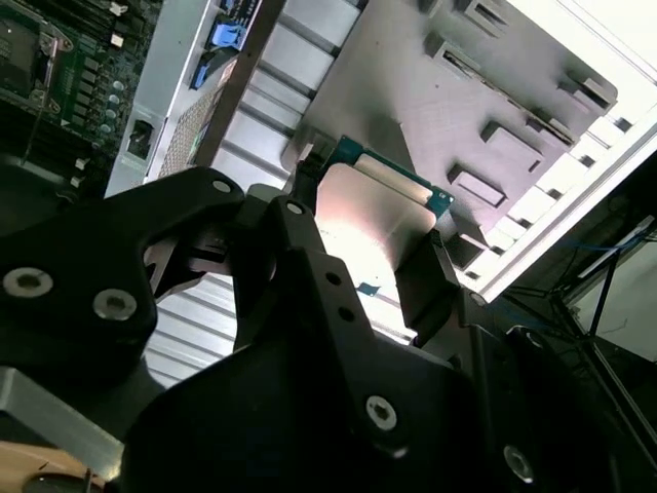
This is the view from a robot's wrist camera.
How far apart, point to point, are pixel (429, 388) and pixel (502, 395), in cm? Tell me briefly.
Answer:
Straight-line distance, pixel (429, 388) to pixel (502, 395): 1.5 cm.
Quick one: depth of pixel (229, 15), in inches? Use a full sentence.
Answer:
Along the camera's viewing axis, pixel (229, 15) is 7.8 in out.
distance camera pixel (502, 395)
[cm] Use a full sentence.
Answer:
The estimated depth of pixel (502, 395) from the camera is 8.1 cm.
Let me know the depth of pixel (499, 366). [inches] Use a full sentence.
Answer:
Relative to the camera, pixel (499, 366) sits at a depth of 3.5 in.
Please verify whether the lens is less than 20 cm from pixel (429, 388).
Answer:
Yes
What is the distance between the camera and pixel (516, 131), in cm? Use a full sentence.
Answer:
The camera is separated from pixel (516, 131) by 35.4 cm.
